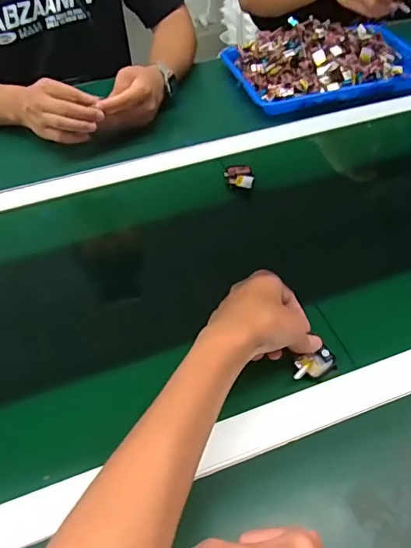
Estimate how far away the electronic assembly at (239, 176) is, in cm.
64.2
